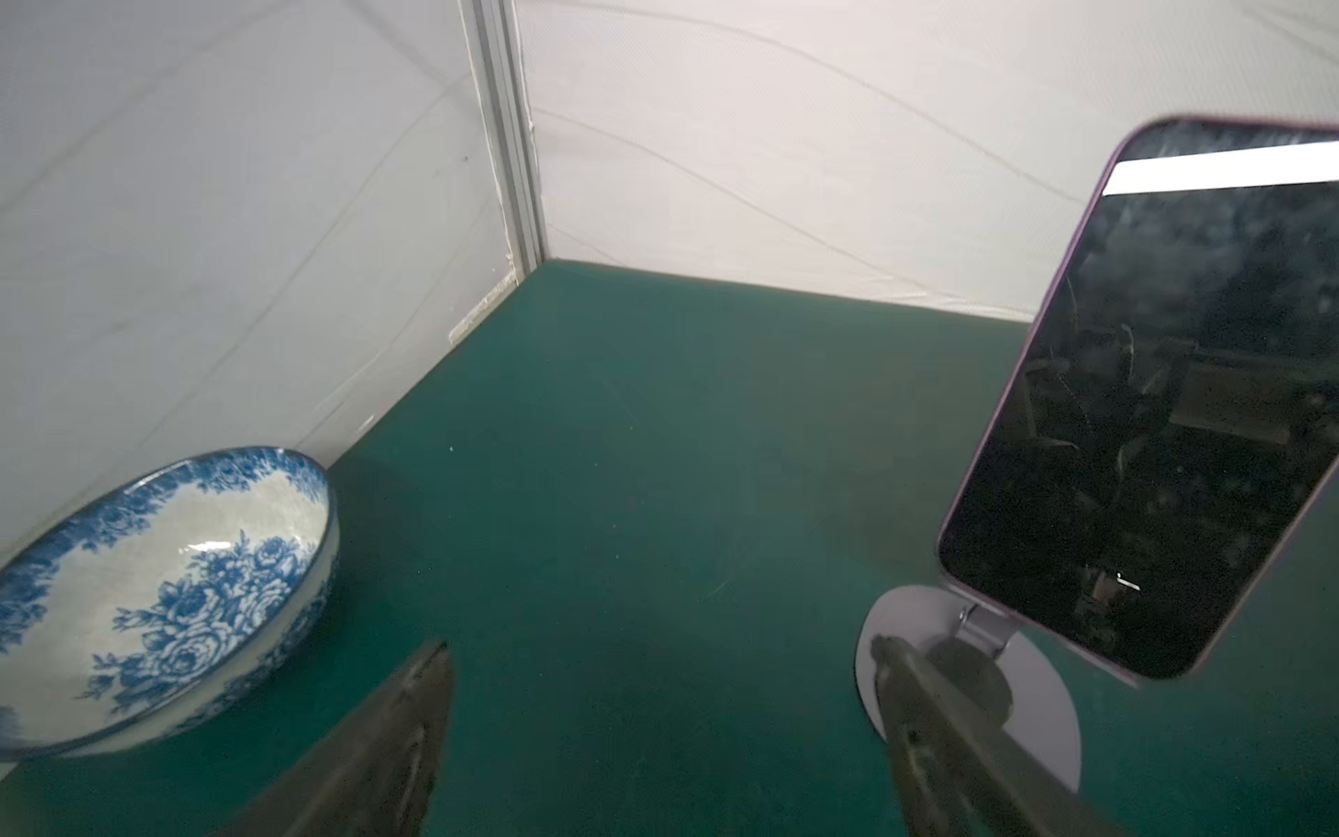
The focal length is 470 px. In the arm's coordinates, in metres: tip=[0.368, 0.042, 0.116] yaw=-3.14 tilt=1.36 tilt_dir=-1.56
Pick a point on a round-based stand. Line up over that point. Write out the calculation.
Round-based stand: pixel (913, 612)
Where the gripper would land: (665, 819)
Error right in the picture ≈ 0.115 m
Error up in the picture ≈ 0.071 m
Picture right, in the arm's axes = (cos(yaw), sin(yaw)) = (cos(-3.14), sin(-3.14)) = (-1.000, -0.002)
Picture up, in the arm's axes = (-sin(yaw), cos(yaw)) = (0.002, -1.000)
Move = error right × picture right + error up × picture up = 0.115 × (-1.000, -0.002) + 0.071 × (0.002, -1.000) = (-0.115, -0.071) m
Target = tip + move = (0.368, 0.042) + (-0.115, -0.071) = (0.253, -0.029) m
Length of the move = √((-0.115)² + (-0.071)²) = 0.135 m
Lined up to begin with (within 0.02 m)? 0.135 ≥ 0.02, so no
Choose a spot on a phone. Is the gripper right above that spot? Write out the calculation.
Phone: pixel (1151, 472)
Where the gripper would land: (665, 819)
Error right in the picture ≈ 0.139 m
Error up in the picture ≈ 0.051 m
Picture right, in the arm's axes = (cos(yaw), sin(yaw)) = (cos(-3.14), sin(-3.14)) = (-1.000, -0.002)
Picture up, in the arm's axes = (-sin(yaw), cos(yaw)) = (0.002, -1.000)
Move = error right × picture right + error up × picture up = 0.139 × (-1.000, -0.002) + 0.051 × (0.002, -1.000) = (-0.139, -0.051) m
Target = tip + move = (0.368, 0.042) + (-0.139, -0.051) = (0.229, -0.009) m
Length of the move = √((-0.139)² + (-0.051)²) = 0.148 m
Lined up (within 0.02 m)? 0.148 ≥ 0.02, so no
